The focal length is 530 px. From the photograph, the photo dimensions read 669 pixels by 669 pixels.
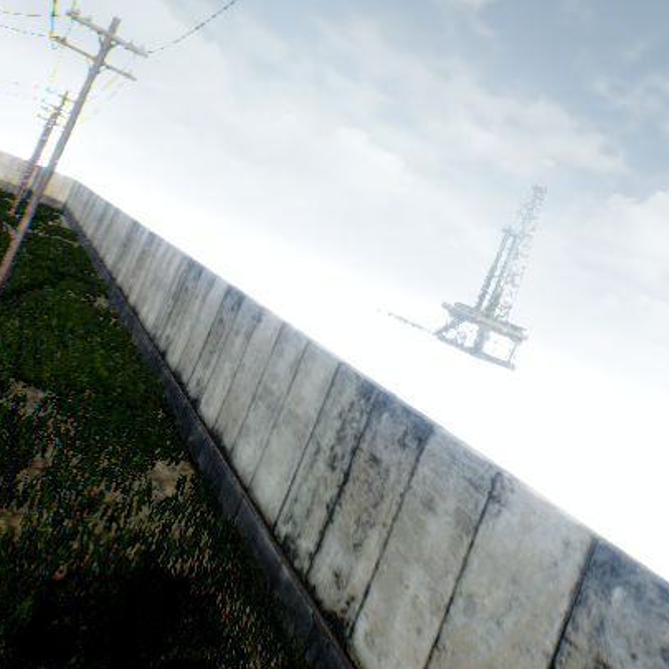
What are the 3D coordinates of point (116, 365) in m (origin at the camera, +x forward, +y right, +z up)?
(16.49, -6.14, -0.78)

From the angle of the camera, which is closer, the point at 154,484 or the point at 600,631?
the point at 600,631

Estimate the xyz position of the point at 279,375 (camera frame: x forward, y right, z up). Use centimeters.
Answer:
(1051, -96, -73)

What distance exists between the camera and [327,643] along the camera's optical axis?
7.45 m

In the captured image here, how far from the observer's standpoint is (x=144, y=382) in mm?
15811

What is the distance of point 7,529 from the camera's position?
8.09 m

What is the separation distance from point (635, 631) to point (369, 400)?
438 cm

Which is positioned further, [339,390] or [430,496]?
[339,390]

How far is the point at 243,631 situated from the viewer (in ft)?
24.9

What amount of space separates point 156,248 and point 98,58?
722 cm

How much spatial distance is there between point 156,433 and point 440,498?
331 inches

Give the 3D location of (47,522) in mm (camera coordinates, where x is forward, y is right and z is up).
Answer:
(8964, -4174, -2709)

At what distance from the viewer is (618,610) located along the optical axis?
14.9 ft

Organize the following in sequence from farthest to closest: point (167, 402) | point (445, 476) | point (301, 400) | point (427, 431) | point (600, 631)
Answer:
point (167, 402)
point (301, 400)
point (427, 431)
point (445, 476)
point (600, 631)

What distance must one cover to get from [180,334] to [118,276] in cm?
1147

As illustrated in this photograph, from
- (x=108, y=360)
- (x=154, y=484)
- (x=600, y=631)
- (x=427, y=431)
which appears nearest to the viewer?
(x=600, y=631)

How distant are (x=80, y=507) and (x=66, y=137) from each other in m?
12.1

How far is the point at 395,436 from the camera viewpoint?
7.39m

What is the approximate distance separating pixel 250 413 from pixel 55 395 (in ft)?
18.1

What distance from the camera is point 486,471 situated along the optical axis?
236 inches

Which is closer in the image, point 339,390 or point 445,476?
point 445,476

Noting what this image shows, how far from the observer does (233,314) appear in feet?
43.4

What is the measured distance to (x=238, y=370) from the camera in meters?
12.1
